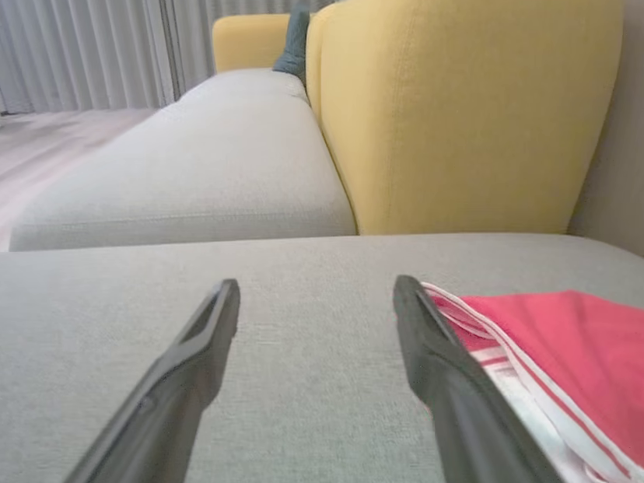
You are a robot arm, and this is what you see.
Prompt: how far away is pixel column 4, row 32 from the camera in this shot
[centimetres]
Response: Approx. 315.8 centimetres.

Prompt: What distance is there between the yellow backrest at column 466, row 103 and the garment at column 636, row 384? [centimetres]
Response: Approx. 37.7 centimetres.

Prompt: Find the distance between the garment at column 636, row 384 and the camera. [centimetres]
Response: Approx. 19.7 centimetres.

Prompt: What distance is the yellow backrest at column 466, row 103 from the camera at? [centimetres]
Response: Approx. 48.3 centimetres.

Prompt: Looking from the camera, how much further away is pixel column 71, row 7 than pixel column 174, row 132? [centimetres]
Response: Approx. 222.1 centimetres.

